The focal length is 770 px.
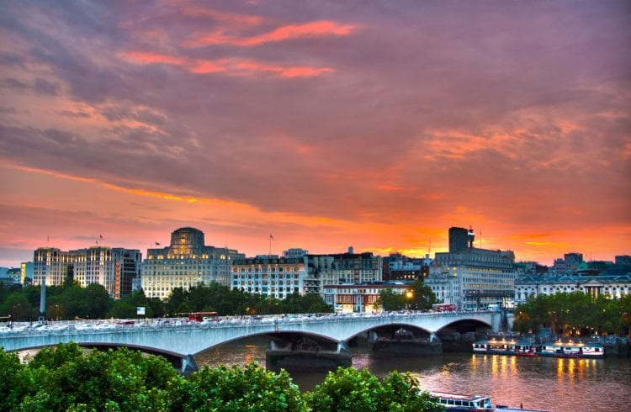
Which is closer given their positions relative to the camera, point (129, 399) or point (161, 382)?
point (129, 399)

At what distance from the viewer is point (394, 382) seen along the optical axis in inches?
1374

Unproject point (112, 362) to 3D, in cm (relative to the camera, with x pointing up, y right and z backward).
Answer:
(-725, -939, -3575)

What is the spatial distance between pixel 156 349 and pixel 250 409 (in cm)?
4287

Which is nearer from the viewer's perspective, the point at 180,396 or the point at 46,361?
the point at 180,396

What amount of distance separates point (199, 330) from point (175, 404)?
1762 inches

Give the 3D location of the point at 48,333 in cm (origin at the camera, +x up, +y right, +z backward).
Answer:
(-1032, -2162, -6259)

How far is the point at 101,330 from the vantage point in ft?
219

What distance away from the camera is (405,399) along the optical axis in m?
34.2

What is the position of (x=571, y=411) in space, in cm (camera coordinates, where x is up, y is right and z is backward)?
(-1816, 2261, -6825)

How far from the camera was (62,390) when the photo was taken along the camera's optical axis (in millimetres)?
34656

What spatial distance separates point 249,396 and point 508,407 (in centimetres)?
4103

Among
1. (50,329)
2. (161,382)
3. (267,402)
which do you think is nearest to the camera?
(267,402)

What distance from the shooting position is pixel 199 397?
3262 cm

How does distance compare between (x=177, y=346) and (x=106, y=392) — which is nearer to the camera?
(x=106, y=392)

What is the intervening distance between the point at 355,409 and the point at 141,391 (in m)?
9.89

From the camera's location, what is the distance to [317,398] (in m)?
33.6

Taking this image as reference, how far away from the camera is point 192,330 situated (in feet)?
252

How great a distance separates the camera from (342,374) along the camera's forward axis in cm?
3472

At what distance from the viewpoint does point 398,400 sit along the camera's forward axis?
34344mm

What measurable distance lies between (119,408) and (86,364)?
2.87 m

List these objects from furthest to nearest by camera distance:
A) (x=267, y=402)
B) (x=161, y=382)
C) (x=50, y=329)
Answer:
(x=50, y=329) > (x=161, y=382) > (x=267, y=402)

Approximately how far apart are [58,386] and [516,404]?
1915 inches
